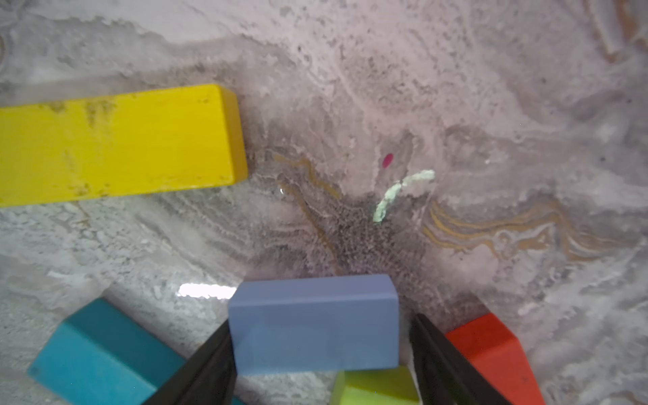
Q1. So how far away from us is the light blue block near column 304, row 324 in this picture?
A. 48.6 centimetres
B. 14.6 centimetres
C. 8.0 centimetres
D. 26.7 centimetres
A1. C

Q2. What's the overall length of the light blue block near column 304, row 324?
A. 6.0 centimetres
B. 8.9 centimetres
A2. A

